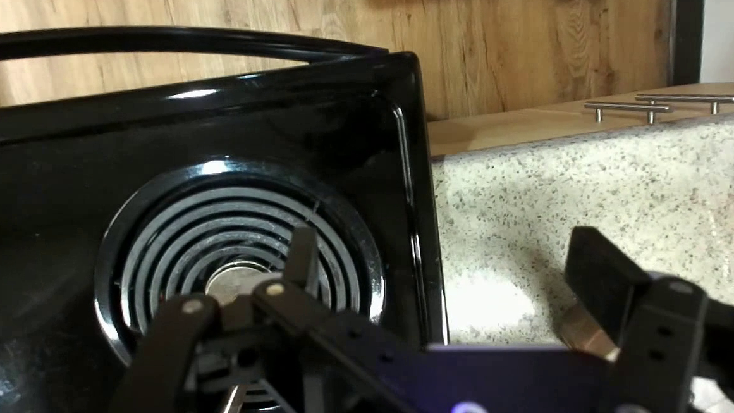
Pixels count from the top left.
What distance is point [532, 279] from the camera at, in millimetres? Roughly 459 mm
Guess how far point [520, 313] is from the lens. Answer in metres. Roughly 0.466 m
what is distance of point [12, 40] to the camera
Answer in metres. Roughly 0.388 m
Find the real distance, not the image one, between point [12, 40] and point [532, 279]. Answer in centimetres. Roughly 51.5 cm
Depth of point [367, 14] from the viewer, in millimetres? Roughly 1175 mm
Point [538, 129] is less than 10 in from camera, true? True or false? False
